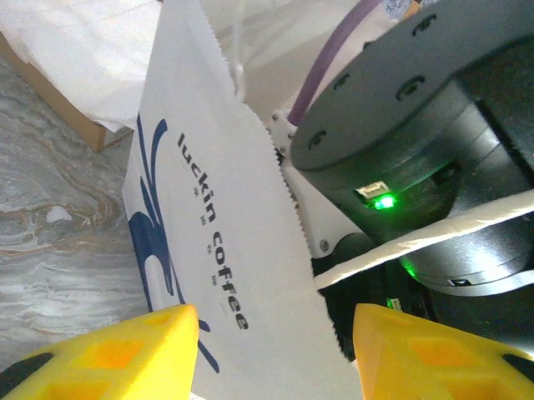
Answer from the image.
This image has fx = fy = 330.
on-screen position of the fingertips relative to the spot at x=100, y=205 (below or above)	below
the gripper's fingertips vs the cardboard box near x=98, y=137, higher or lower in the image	lower
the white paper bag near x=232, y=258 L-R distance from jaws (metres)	0.019 left
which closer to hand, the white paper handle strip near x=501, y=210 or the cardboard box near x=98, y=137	white paper handle strip
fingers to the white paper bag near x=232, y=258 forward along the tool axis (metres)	0.051
